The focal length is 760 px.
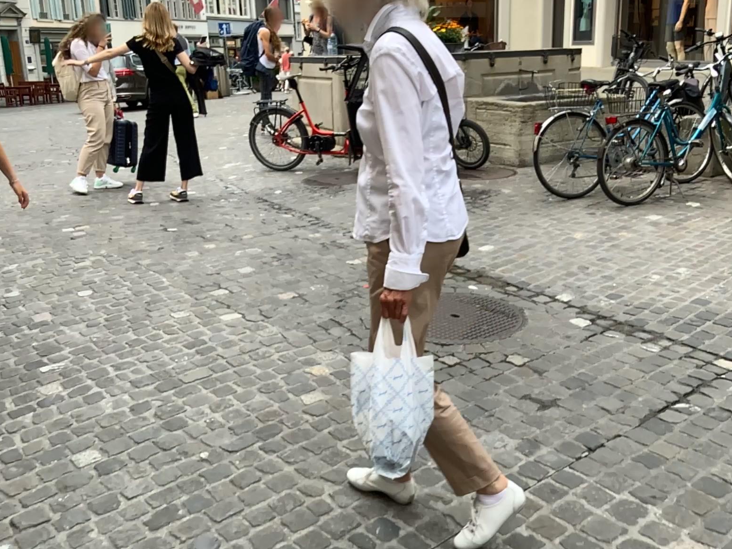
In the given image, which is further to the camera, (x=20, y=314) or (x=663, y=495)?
(x=20, y=314)

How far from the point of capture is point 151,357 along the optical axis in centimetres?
345

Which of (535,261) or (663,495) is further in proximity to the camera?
(535,261)

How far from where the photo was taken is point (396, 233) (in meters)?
1.79

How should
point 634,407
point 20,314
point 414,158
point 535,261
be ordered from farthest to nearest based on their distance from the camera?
point 535,261 > point 20,314 > point 634,407 > point 414,158

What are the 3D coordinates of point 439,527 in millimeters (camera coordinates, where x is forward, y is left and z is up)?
(2160, -209, -718)

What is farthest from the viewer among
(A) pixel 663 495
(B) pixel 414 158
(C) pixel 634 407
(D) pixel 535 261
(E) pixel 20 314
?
(D) pixel 535 261

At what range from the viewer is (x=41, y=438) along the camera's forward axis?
283 centimetres

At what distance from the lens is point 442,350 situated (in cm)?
340

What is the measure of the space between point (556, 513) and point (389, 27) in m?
1.44

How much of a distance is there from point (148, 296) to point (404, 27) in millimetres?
2951

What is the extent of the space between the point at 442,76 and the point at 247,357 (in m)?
1.95

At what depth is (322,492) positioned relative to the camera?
93.7 inches

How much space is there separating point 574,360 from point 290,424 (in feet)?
4.21

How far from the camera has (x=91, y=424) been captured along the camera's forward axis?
2.90 m

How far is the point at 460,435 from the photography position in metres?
1.95

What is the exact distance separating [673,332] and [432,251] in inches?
83.8

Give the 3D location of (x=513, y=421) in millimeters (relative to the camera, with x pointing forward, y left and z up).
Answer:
(2763, -540, -535)

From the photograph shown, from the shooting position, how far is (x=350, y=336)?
3631mm

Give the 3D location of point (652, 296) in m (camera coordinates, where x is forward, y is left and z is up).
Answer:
(3.97, -1.52, -0.12)

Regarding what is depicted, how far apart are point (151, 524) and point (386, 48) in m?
1.54

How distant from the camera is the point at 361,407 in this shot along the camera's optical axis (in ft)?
5.90

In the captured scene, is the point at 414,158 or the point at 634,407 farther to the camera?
the point at 634,407
